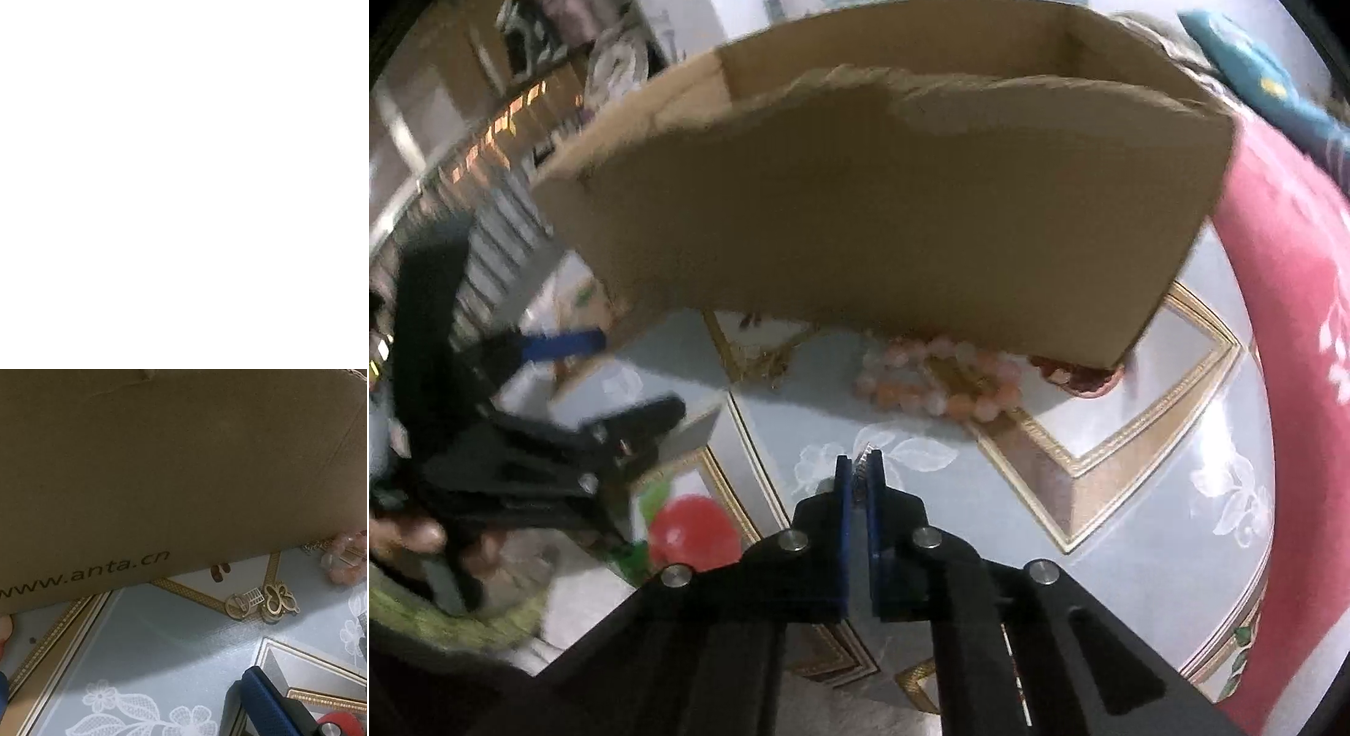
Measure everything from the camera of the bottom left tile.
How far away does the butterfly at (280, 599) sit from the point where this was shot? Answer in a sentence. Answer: The camera is 143 millimeters from the butterfly at (280, 599).
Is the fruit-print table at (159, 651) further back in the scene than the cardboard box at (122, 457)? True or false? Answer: True.
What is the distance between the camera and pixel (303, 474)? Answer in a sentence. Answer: It's about 107 millimeters away.
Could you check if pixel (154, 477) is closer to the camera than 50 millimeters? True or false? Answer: False.
